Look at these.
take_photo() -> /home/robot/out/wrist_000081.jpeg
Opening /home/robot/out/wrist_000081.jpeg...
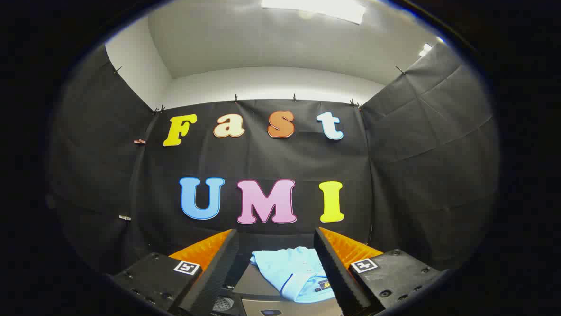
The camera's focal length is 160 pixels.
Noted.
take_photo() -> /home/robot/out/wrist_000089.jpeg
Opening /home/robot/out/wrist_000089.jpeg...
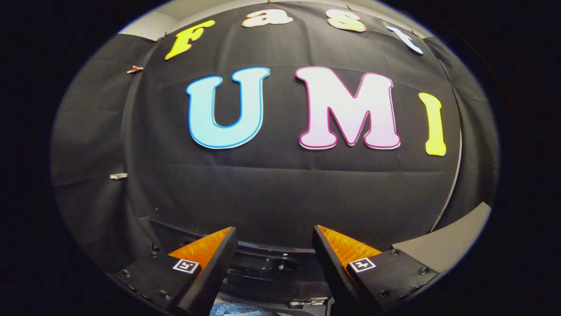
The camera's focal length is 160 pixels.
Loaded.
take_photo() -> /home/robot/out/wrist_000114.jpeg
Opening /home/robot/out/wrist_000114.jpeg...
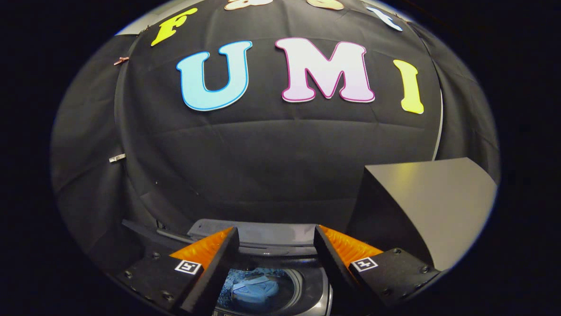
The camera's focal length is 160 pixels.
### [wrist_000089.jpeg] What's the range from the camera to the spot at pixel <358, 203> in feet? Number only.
1.5

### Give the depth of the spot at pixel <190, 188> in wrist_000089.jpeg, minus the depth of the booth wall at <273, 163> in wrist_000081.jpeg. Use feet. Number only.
-1.6

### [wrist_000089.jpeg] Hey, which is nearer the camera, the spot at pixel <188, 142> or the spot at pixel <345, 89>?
spot at pixel <345, 89>

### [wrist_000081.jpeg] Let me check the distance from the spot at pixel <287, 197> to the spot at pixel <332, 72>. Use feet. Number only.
8.7

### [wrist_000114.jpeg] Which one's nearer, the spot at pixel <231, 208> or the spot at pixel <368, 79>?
spot at pixel <368, 79>

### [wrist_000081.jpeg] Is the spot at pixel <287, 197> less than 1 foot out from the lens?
no

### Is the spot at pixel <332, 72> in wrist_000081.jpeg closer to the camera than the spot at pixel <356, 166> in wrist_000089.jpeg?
no

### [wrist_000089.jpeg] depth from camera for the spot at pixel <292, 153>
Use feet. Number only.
1.6

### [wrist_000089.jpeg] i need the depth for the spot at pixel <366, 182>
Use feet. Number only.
1.5

